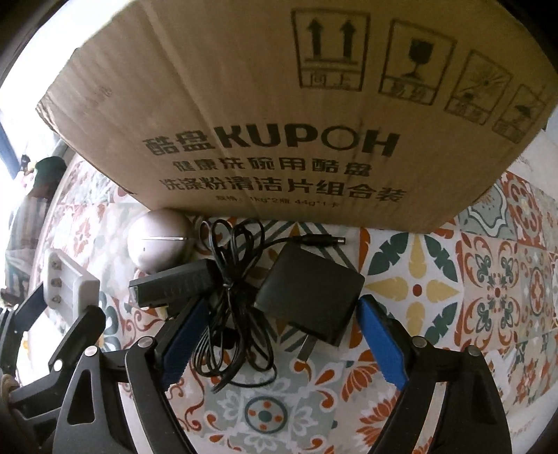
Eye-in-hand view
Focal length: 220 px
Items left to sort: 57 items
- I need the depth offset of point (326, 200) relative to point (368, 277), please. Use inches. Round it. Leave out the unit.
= -1
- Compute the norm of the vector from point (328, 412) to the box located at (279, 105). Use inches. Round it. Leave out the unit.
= 6
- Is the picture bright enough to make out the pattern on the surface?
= Yes, the scene is well lit and the pattern shows clearly.
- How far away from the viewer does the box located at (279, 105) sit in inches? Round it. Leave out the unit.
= 2
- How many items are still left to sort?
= There are 57 items left to sort.
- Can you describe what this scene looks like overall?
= A cardboard box with dark printing sits on a surface covered in colorful floral and geometric tile patterns. In front of it are a bundle of black cable, dark blocky items and a rounded pale object. Black gripper parts reach in from the bottom and left edges.
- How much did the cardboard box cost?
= Can't tell from the photo.
